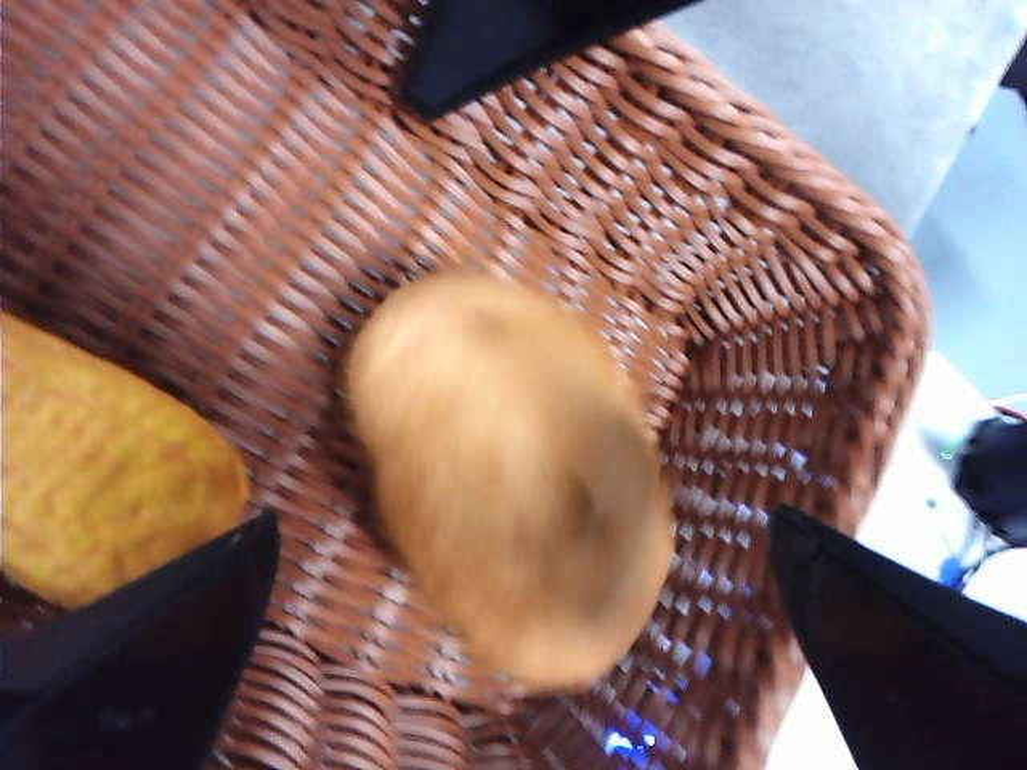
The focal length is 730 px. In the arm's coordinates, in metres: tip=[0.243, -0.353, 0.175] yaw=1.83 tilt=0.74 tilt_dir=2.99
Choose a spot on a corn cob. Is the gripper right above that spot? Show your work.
Corn cob: at (105, 466)
Going straight down, the gripper lands at: (444, 559)
Offset right in the picture ≈ -0.080 m
Offset up in the picture ≈ 0.019 m
Picture right, in the arm's axes = (cos(yaw), sin(yaw)) = (cos(1.83), sin(1.83)) = (-0.256, 0.967)
Picture up, in the arm's axes = (-sin(yaw), cos(yaw)) = (-0.967, -0.256)
Move = offset right * picture right + offset up * picture up = -0.080 * (-0.256, 0.967) + 0.019 * (-0.967, -0.256) = (0.002, -0.082) m
Target = tip + move = (0.243, -0.353) + (0.002, -0.082) = (0.245, -0.435) m
Length of the move = sqrt(0.002^2 + (-0.082)^2) = 0.082 m
Lined up (within 0.02 m)? 0.082 >= 0.02, so no
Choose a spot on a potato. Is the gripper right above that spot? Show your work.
Potato: at (512, 475)
Going straight down, the gripper lands at: (444, 559)
Offset right in the picture ≈ 0.015 m
Offset up in the picture ≈ 0.020 m
Picture right, in the arm's axes = (cos(yaw), sin(yaw)) = (cos(1.83), sin(1.83)) = (-0.256, 0.967)
Picture up, in the arm's axes = (-sin(yaw), cos(yaw)) = (-0.967, -0.256)
Move = offset right * picture right + offset up * picture up = 0.015 * (-0.256, 0.967) + 0.020 * (-0.967, -0.256) = (-0.023, 0.009) m
Target = tip + move = (0.243, -0.353) + (-0.023, 0.009) = (0.220, -0.344) m
Length of the move = sqrt((-0.023)^2 + 0.009^2) = 0.025 m
Lined up (within 0.02 m)? 0.025 >= 0.02, so no
